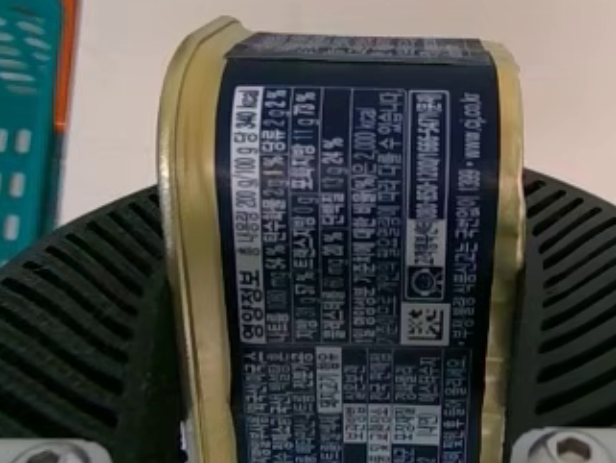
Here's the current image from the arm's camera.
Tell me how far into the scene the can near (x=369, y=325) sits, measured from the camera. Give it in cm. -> 10.6
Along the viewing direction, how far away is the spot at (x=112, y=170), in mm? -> 403
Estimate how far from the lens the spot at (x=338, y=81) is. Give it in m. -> 0.099
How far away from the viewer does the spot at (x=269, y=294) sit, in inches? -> 4.1
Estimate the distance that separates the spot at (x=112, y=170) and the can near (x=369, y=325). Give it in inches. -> 12.6
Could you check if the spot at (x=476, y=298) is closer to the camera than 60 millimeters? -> no
